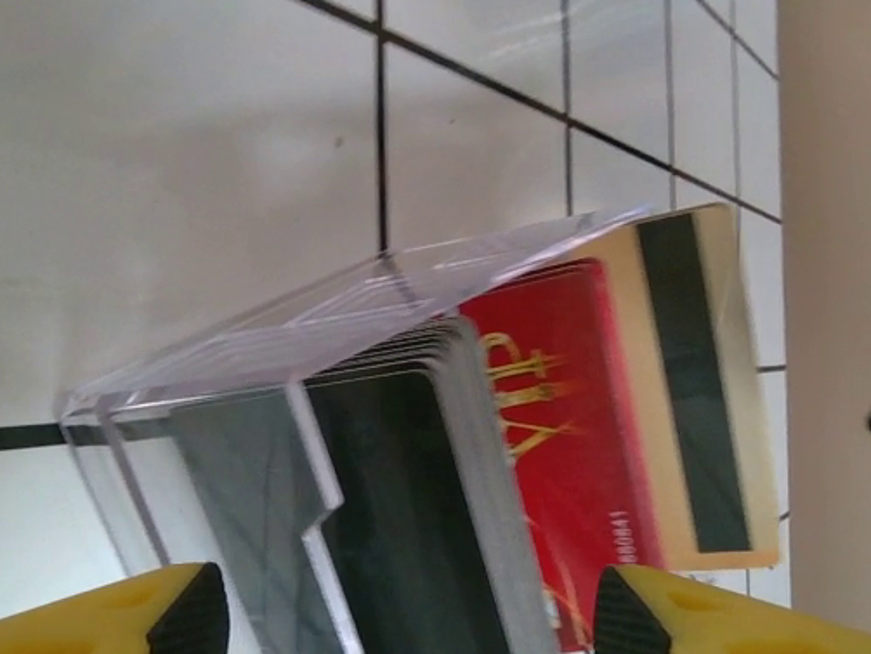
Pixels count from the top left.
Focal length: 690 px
Compute the distance between the fingertips and the red card.
2.5 inches
